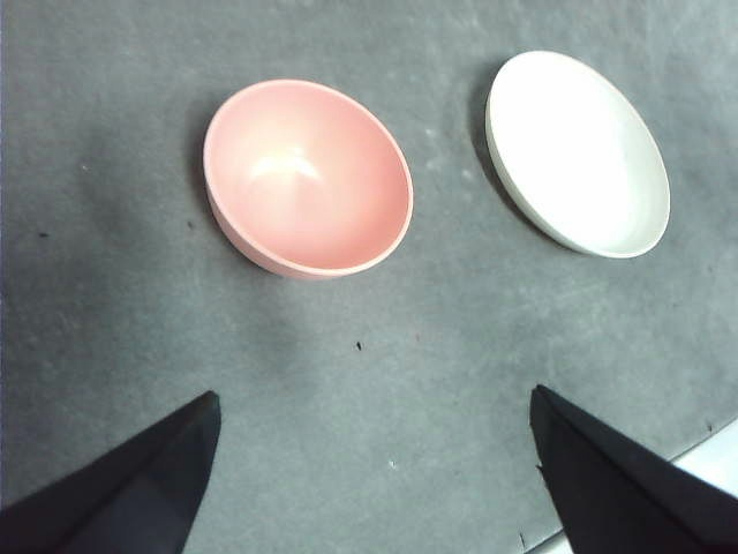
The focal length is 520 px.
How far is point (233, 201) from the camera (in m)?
0.306
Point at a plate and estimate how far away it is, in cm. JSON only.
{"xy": [578, 150], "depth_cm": 49.4}
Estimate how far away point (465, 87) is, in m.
0.456
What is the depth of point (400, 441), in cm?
31.9
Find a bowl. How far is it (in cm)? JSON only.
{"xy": [309, 176], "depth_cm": 34.6}
